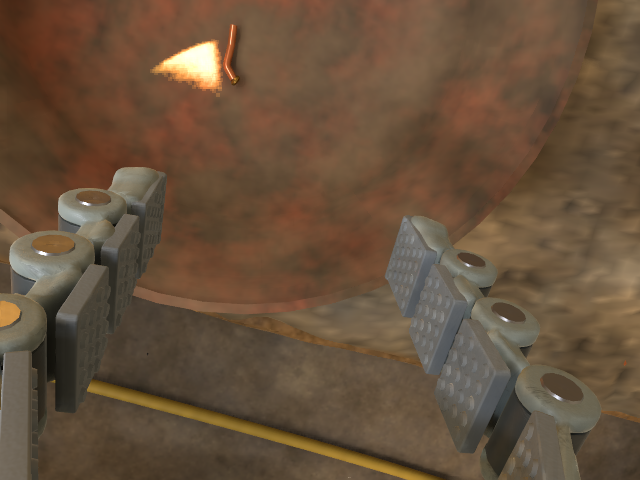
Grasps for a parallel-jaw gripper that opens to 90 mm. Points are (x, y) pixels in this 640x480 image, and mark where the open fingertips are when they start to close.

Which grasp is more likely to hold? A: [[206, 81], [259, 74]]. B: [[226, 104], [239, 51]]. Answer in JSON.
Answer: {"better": "A", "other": "slips"}

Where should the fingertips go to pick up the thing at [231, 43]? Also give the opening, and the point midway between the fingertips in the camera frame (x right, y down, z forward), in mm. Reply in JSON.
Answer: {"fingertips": [[224, 5], [240, 105]], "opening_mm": 60, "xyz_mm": [-55, -116, 339]}

